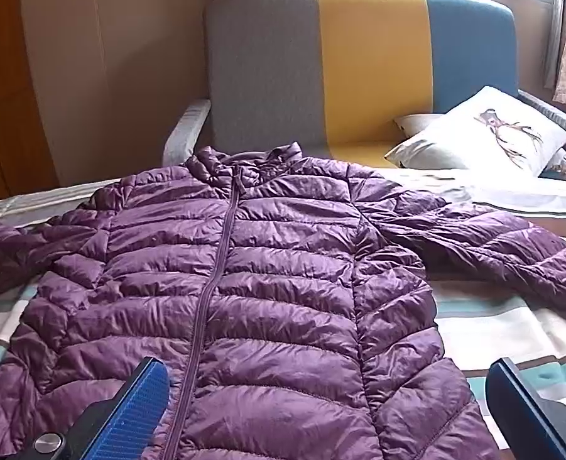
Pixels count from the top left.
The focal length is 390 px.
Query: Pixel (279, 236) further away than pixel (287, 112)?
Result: nope
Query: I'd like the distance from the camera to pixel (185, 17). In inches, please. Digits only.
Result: 54.5
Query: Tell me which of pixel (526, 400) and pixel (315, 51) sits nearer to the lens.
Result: pixel (526, 400)
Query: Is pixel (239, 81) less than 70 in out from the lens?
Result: yep
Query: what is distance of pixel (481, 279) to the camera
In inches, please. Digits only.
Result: 15.2
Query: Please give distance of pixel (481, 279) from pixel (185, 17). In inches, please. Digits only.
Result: 59.2
